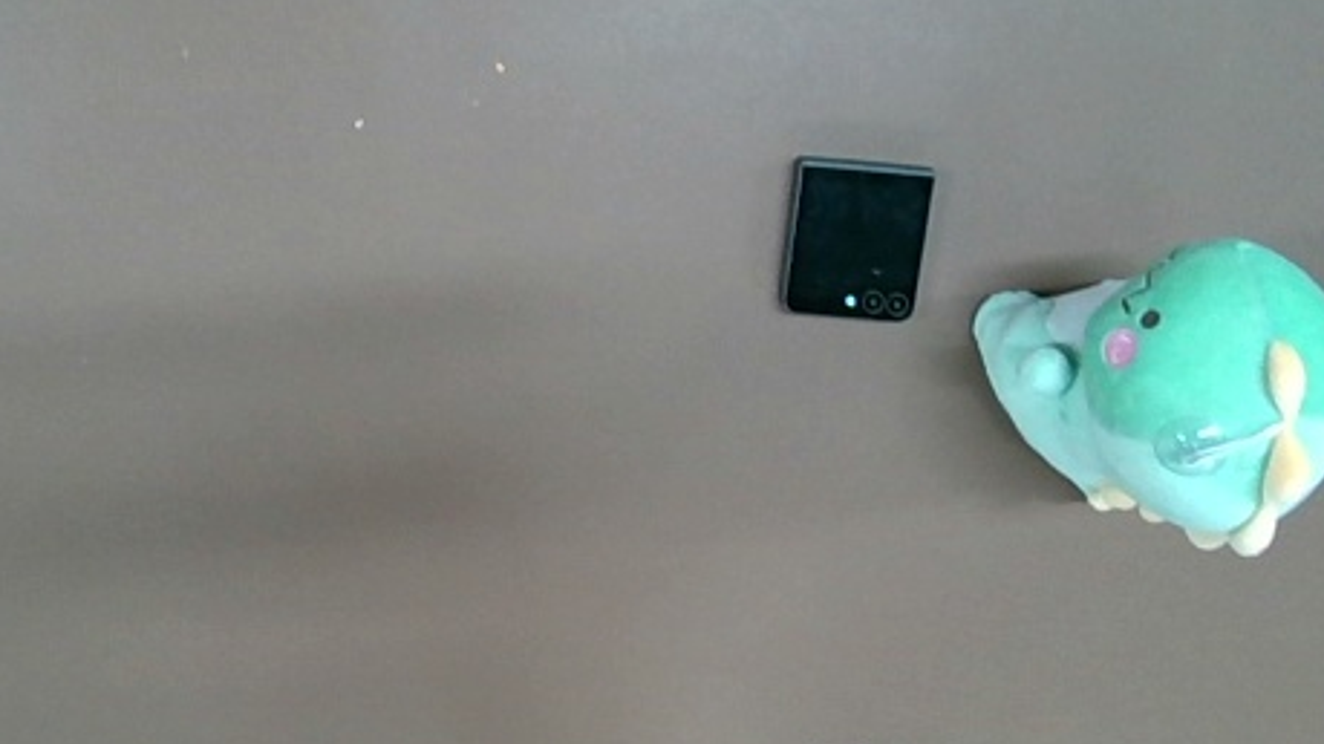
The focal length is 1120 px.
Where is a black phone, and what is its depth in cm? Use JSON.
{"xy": [858, 211], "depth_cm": 59.2}
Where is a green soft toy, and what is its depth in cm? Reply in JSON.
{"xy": [1192, 390], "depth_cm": 44.8}
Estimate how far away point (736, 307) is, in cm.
61.4
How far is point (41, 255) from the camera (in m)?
0.615
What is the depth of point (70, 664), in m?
0.671
